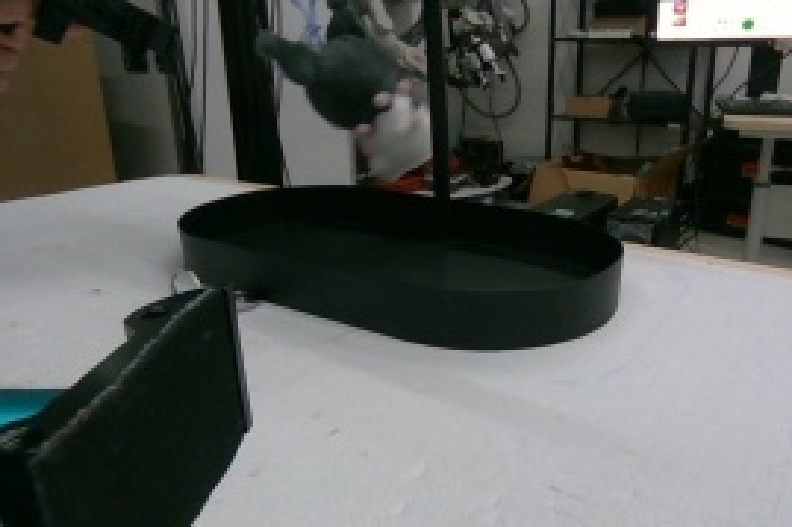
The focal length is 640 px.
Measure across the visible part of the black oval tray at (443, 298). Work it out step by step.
Actual size ≈ 25.4 cm
Edge pixels: (181, 235), (615, 297)
Size in pixels = √((615 − 181)² + (297 − 235)²) = 438 px
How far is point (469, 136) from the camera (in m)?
3.635
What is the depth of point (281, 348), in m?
0.303
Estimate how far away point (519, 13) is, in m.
3.301
